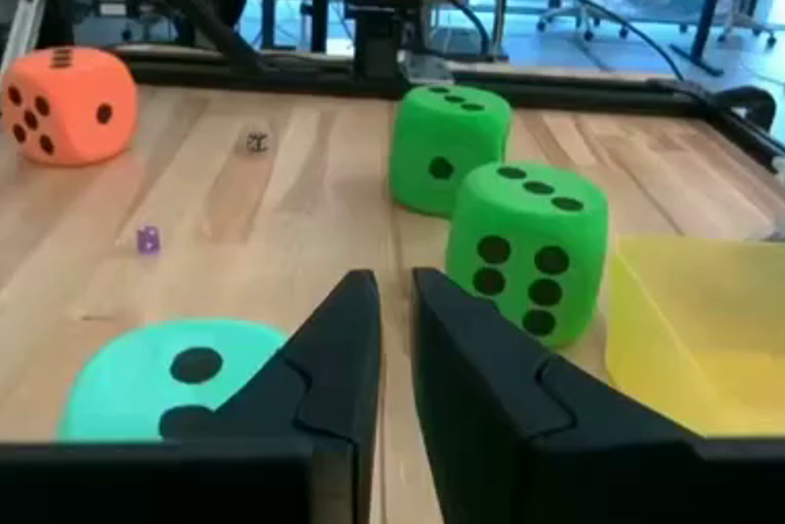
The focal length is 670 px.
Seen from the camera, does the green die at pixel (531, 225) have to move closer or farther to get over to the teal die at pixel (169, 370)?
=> closer
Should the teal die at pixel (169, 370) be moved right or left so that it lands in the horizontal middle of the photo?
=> right
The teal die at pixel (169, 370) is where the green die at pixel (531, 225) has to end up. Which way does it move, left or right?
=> left
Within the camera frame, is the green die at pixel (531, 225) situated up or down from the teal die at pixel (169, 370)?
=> up
